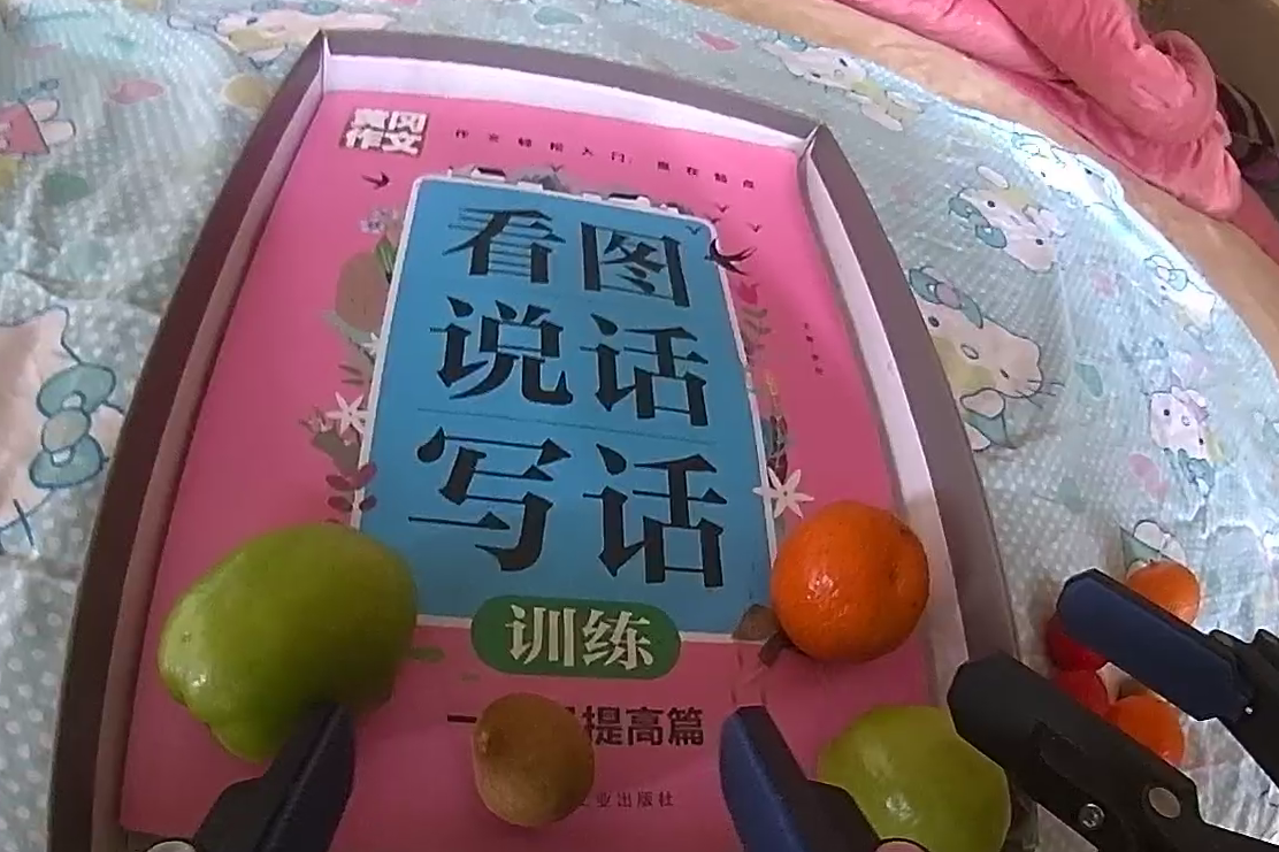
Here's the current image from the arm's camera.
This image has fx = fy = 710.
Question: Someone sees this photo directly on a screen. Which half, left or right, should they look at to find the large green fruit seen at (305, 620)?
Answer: left

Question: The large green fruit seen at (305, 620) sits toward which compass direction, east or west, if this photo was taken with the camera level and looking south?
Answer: east

